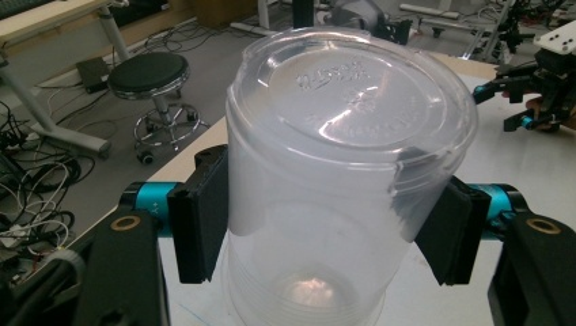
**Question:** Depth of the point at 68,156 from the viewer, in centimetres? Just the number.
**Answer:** 145.7

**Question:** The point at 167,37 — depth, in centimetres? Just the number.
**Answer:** 242.8

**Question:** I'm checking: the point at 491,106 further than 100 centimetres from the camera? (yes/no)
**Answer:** no

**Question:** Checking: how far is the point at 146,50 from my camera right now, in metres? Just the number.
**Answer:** 2.270

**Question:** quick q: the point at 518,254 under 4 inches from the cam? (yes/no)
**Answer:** yes

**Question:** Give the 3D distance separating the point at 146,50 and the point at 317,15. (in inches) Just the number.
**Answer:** 54.8

